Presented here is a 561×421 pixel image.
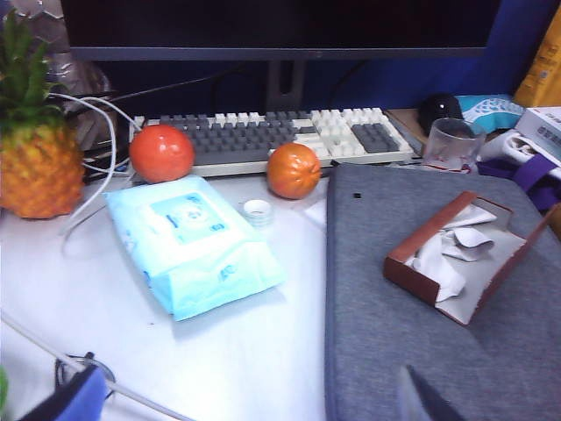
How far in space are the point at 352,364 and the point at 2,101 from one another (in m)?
0.430

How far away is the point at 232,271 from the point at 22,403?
19.4cm

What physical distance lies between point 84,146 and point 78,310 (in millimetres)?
264

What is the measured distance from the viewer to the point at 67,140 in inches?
18.03

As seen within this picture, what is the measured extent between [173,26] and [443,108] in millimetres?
474

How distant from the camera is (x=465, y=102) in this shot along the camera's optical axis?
0.762m

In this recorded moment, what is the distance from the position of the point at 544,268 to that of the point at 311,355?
277 mm

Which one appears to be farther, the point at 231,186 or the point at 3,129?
the point at 231,186

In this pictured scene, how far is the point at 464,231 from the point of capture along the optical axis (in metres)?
0.451

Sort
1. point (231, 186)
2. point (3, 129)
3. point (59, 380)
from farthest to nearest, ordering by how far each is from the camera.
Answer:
point (231, 186) > point (3, 129) > point (59, 380)

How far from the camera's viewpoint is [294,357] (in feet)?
1.176

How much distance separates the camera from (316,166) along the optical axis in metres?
0.545

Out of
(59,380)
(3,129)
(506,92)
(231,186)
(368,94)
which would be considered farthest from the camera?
(506,92)

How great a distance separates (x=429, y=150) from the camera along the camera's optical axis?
619 mm

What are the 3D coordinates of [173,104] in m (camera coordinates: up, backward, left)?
(0.182, -0.678, 0.194)

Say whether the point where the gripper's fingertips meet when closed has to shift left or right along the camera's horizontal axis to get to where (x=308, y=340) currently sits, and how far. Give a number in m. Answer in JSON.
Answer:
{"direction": "right", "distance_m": 0.028}

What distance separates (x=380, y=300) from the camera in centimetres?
39.3

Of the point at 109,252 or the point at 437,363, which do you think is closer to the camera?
the point at 437,363

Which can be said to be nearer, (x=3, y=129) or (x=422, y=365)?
(x=422, y=365)

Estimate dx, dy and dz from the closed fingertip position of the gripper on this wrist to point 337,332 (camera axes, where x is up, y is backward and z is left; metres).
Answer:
(-0.070, -0.258, -0.053)

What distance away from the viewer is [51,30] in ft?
1.535

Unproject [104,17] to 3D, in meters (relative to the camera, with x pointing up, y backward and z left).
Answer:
(0.222, -0.457, 0.210)

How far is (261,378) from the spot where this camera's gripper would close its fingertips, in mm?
266

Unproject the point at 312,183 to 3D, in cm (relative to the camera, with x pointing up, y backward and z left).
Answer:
(3.8, -54.6, -3.4)

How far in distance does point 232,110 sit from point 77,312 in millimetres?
450

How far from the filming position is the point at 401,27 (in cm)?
59.0

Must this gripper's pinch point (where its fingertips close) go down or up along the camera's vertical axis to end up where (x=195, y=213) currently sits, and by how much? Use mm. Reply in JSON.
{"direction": "up", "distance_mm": 36}
